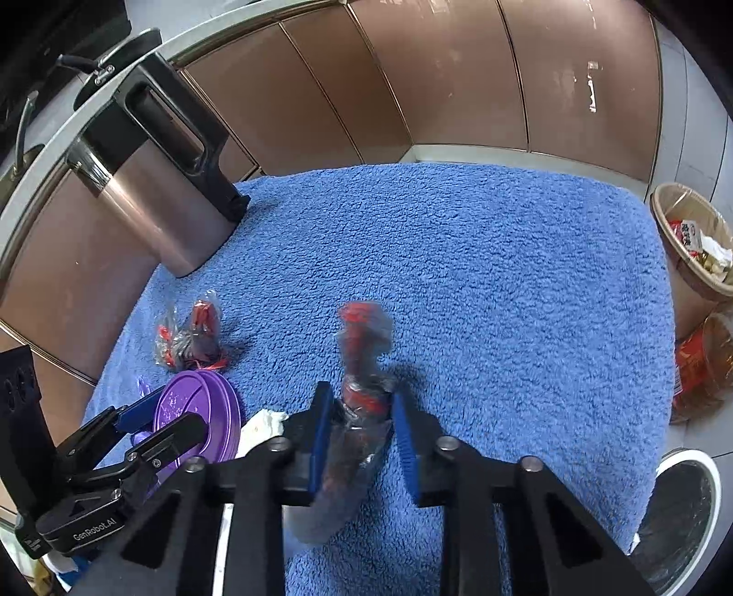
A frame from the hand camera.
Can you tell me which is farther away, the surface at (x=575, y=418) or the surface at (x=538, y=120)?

The surface at (x=538, y=120).

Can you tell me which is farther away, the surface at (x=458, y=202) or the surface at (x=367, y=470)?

The surface at (x=458, y=202).

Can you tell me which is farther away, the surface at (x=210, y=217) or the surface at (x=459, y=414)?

The surface at (x=210, y=217).

